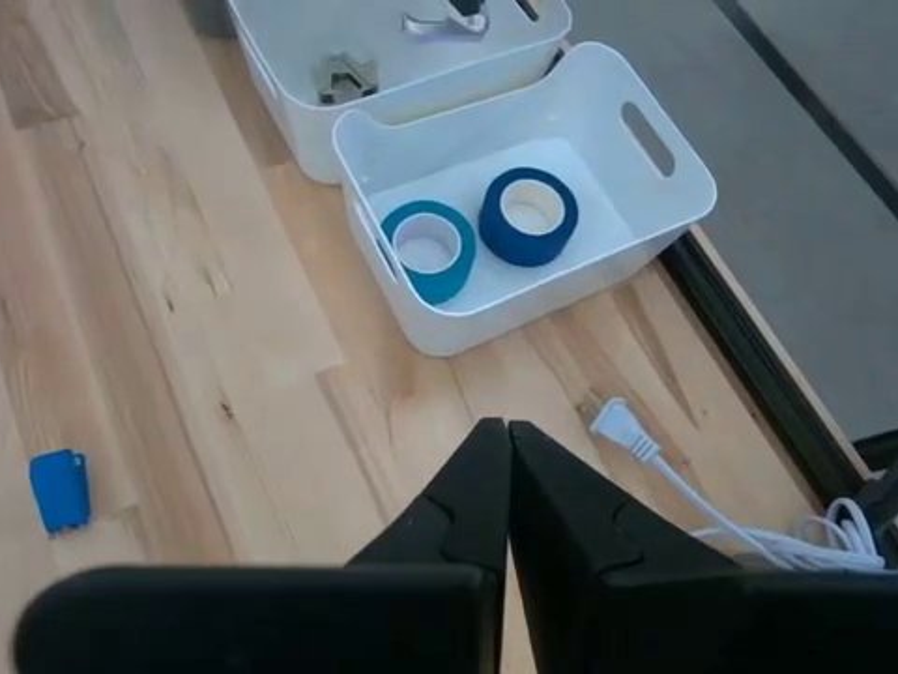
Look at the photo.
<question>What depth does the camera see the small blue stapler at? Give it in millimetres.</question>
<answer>299 mm</answer>
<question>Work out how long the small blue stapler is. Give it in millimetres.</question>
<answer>39 mm</answer>
